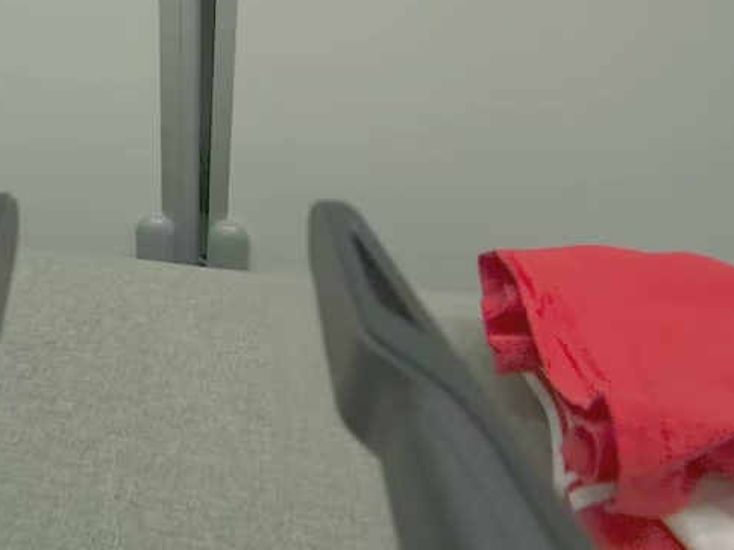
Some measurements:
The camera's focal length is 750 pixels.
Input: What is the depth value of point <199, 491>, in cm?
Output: 27.4 cm
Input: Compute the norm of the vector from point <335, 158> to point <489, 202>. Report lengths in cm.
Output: 14.0 cm
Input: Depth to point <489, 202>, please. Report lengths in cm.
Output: 70.7 cm
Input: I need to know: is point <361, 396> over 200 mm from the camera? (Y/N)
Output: N
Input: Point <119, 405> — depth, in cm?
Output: 30.3 cm
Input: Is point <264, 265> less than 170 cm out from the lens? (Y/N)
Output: Y
